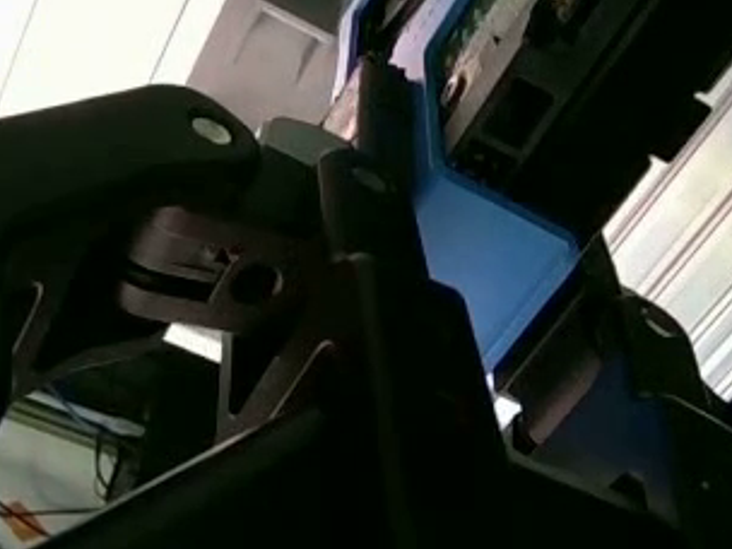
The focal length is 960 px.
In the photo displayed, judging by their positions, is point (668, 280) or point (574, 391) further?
point (668, 280)

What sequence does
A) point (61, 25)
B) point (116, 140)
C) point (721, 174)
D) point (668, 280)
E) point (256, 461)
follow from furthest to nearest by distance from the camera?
point (668, 280)
point (721, 174)
point (61, 25)
point (116, 140)
point (256, 461)

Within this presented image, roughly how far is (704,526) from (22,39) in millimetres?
444

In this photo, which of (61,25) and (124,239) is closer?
(124,239)

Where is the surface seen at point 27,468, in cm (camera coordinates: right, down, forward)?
(-53.7, 30.7, 154.0)

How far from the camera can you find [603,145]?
131 mm

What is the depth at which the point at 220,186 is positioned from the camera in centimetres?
10.6

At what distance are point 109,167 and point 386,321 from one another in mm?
33

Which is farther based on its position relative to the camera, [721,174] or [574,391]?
[721,174]

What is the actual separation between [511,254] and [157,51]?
14.33 inches

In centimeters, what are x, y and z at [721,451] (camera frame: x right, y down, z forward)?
(3.7, 1.8, 9.9)

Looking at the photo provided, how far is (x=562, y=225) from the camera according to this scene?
5.40 inches

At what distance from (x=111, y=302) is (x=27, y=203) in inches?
0.95

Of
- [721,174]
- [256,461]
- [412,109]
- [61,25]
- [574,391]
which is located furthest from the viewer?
[721,174]

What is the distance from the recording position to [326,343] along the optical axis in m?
0.10

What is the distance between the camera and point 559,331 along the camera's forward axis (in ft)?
0.45

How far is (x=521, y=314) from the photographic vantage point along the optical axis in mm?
141

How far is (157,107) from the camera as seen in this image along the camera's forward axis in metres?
0.11

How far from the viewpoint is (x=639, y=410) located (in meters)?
0.11

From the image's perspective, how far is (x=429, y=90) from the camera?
15.1cm

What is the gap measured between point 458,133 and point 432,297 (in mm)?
48

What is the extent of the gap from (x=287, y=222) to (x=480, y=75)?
44 mm

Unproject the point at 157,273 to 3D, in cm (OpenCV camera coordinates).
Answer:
(-2.4, 0.0, 11.0)
